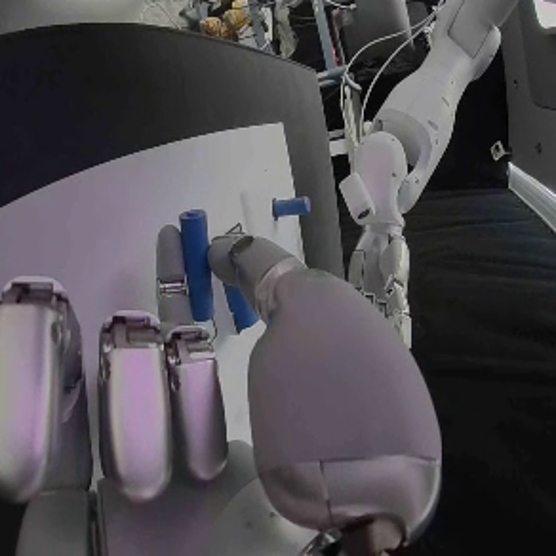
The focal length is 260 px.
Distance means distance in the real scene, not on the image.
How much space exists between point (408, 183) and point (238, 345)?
305 mm

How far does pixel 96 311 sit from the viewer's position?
111mm

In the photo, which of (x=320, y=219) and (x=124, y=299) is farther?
(x=320, y=219)

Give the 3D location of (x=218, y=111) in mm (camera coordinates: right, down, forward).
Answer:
(-52, -127, 220)

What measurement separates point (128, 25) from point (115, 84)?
4.3 centimetres

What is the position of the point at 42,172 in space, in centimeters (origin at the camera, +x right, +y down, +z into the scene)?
(-10.9, -4.3, 8.4)

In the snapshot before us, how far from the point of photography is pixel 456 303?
1244 millimetres

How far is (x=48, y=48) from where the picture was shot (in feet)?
0.259

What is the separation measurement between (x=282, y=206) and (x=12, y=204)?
25.2 centimetres

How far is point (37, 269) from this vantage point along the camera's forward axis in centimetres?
8.3

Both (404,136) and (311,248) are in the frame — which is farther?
(311,248)

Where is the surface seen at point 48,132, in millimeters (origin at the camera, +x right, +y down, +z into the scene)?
(-109, -61, 85)

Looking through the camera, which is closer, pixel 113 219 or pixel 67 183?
pixel 67 183

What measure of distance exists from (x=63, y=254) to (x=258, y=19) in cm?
152.2

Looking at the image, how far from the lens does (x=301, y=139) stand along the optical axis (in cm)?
44.9

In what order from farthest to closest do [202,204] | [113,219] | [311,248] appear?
[311,248], [202,204], [113,219]

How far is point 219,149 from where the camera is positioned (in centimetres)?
21.5

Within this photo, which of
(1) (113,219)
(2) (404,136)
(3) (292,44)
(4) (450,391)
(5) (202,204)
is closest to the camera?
(1) (113,219)

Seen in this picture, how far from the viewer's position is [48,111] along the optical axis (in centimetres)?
8.4

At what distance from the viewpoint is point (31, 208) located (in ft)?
0.261

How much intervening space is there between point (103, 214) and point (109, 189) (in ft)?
0.041

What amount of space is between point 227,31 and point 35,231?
1635 mm

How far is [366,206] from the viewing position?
12.95 inches
